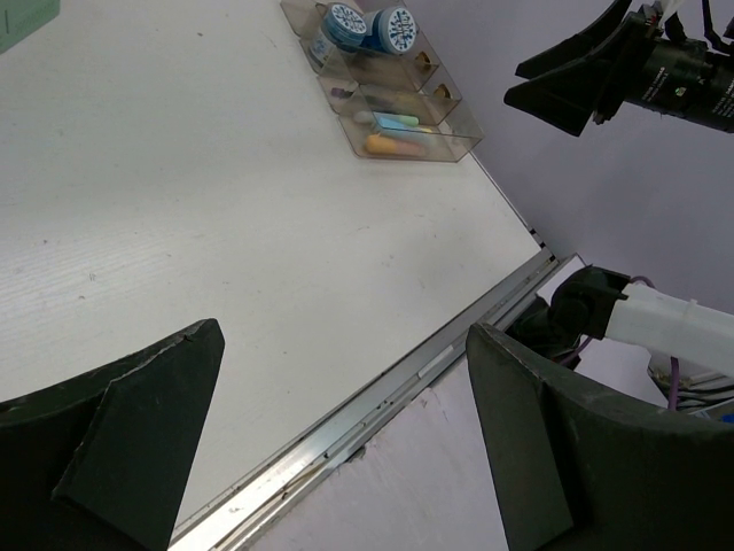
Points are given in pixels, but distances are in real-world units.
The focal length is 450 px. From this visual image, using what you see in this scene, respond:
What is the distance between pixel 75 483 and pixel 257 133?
1.709 feet

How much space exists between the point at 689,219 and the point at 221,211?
2.273ft

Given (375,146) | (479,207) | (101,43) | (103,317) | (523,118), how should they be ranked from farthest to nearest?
(523,118) > (479,207) > (375,146) > (101,43) > (103,317)

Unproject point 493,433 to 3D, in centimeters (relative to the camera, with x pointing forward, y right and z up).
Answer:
(12.0, 3.6, -4.1)

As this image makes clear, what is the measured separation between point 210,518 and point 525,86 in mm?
452

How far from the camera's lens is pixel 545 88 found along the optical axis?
0.408 m

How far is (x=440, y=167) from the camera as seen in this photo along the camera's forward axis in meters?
0.727

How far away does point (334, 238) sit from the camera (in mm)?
530

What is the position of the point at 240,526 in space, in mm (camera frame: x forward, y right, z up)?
(342, -90, -188)

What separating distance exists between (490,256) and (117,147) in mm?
509

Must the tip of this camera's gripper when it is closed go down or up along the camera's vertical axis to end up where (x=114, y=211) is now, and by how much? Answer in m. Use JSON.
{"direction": "up", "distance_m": 0.078}

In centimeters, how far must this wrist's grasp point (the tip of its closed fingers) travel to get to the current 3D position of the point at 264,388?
27.4

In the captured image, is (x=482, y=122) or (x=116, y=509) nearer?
(x=116, y=509)

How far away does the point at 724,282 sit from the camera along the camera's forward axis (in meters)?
0.690

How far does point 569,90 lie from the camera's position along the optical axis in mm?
401

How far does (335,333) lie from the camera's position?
1.536 feet

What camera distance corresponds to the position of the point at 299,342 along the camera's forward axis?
44.0 centimetres

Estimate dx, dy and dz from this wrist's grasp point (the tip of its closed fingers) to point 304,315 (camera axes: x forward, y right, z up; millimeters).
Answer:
(310, -49, -19)

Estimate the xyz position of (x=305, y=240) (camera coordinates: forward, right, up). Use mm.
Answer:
(506, -59, 44)

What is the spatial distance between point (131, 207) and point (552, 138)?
67.9 centimetres

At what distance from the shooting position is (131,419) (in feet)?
0.308

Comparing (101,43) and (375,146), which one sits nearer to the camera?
(101,43)

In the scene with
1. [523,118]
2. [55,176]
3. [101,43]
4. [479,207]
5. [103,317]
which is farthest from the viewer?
[523,118]

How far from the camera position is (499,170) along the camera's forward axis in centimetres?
85.4

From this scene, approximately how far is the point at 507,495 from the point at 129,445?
0.088 metres

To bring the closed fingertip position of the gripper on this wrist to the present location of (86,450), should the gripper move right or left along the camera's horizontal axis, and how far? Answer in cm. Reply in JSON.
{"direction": "left", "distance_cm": 4.3}

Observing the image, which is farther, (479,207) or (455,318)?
(479,207)
